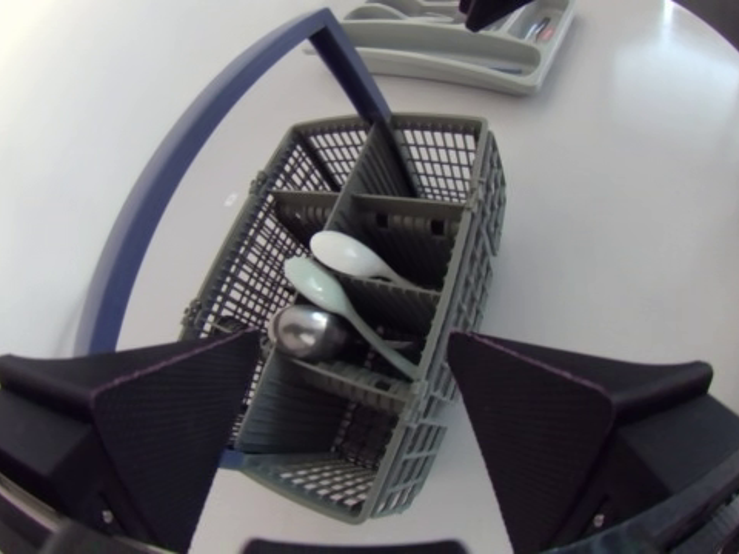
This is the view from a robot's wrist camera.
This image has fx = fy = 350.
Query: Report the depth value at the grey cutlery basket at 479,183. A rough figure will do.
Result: The depth is 17 cm.
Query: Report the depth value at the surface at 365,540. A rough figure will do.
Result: The depth is 21 cm.
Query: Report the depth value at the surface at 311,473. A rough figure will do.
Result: The depth is 17 cm.
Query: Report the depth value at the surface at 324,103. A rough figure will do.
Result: The depth is 45 cm.
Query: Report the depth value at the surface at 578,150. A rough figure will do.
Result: The depth is 28 cm.
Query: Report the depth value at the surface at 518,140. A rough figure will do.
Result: The depth is 31 cm.
